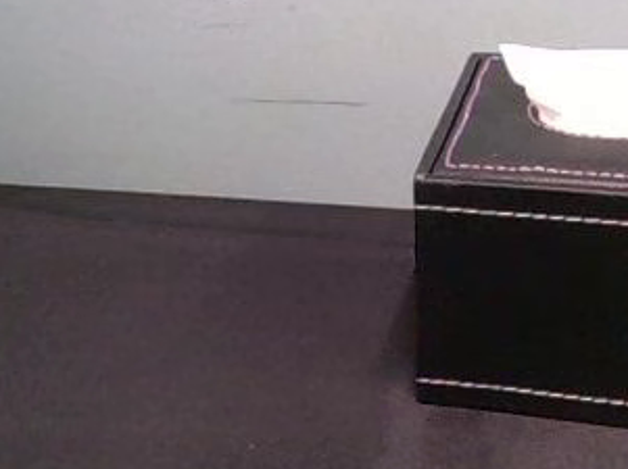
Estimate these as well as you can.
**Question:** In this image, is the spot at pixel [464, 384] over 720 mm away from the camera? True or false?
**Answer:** false

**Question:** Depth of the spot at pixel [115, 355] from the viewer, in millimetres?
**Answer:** 350 mm

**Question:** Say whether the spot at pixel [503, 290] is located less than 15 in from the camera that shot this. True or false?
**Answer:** true

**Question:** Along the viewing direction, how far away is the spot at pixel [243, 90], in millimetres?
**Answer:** 722 mm

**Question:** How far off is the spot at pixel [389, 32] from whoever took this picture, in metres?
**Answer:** 0.656 m

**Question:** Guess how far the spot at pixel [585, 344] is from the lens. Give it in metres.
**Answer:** 0.271 m

